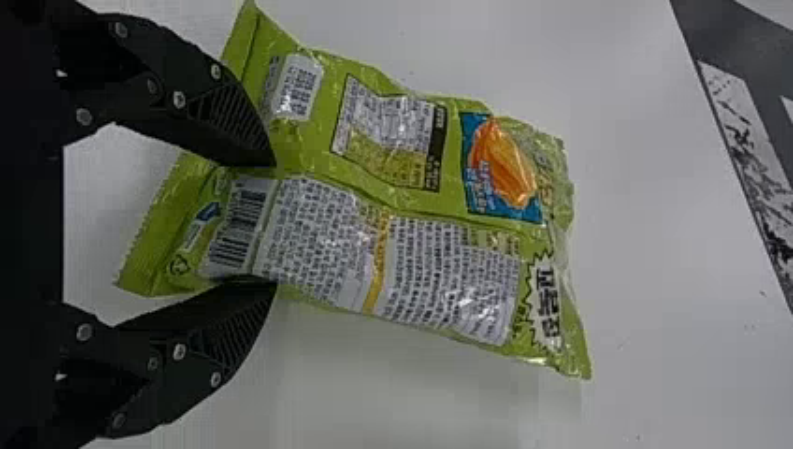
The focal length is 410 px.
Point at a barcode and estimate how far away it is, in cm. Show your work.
Location: (229, 247)
Endpoints: (224, 265), (249, 192)
Apparent size = √((249 − 224)² + (265 − 192)²) = 77 px
Actual size ≈ 3.3 cm
Distance = focal length × actual size / apparent size = 410 × 3.3 / 77 = 17.6 cm
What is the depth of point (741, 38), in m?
2.616
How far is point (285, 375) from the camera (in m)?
0.199
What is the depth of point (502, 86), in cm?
34.4
